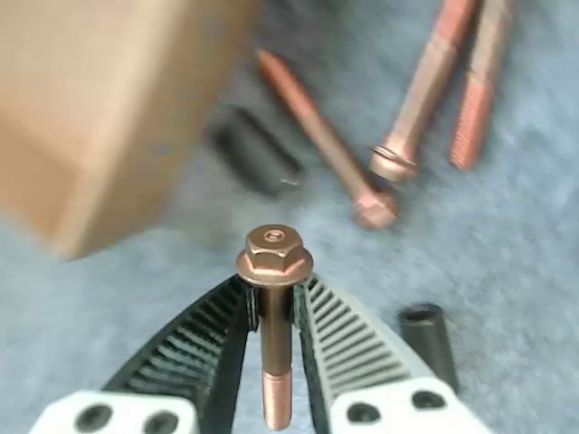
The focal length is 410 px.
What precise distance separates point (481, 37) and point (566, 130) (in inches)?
1.67

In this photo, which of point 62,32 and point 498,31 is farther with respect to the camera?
point 62,32

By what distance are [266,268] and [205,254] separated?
0.08m

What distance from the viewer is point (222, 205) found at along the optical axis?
0.574 ft

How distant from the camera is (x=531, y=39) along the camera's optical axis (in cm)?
13.0

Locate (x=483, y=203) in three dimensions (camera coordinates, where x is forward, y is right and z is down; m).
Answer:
(0.147, 0.070, -0.005)

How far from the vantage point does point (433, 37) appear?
13.1cm

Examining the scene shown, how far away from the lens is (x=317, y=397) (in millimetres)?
85

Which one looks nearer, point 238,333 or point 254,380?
point 238,333

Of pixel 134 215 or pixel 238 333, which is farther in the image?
pixel 134 215

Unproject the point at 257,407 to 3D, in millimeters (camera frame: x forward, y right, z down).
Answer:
(195, -15, 90)

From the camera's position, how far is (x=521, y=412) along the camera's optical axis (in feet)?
0.53

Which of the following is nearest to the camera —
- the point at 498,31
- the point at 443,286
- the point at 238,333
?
the point at 238,333

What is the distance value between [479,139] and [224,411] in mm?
115

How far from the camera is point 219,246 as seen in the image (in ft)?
0.59

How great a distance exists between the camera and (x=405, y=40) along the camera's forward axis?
0.14m

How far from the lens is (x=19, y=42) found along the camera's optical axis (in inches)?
7.01

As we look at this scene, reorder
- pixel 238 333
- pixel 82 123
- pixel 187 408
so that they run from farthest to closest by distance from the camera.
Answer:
pixel 82 123
pixel 238 333
pixel 187 408

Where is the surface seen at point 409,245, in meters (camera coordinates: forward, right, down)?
(0.158, 0.046, 0.011)

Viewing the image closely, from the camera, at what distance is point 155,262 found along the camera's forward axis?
0.630 feet

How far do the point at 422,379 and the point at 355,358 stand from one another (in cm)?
1.5

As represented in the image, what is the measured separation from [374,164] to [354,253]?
1.60 inches

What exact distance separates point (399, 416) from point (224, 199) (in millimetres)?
121
